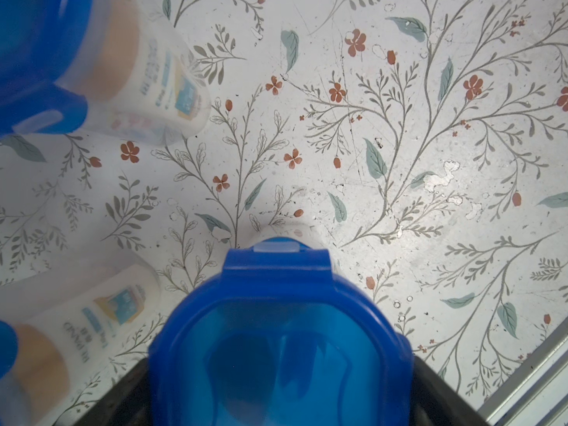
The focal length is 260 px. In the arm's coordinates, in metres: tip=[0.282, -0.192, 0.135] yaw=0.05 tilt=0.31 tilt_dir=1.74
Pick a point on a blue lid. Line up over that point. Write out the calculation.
Blue lid: pixel (7, 37)
Where the gripper would land: (293, 259)
Error right in the picture ≈ -0.075 m
Error up in the picture ≈ 0.102 m
Picture right, in the arm's axes = (cos(yaw), sin(yaw)) = (cos(0.05), sin(0.05)) = (0.999, 0.050)
Picture up, in the arm's axes = (-sin(yaw), cos(yaw)) = (-0.050, 0.999)
Move = error right · picture right + error up · picture up = -0.075 · (0.999, 0.050) + 0.102 · (-0.050, 0.999) = (-0.080, 0.098) m
Goal = tip + move = (0.282, -0.192) + (-0.080, 0.098) = (0.202, -0.094) m
Length of the move = √((-0.080)² + 0.098²) = 0.127 m
Lined up before moving (within 0.02 m)? 0.127 ≥ 0.02, so no
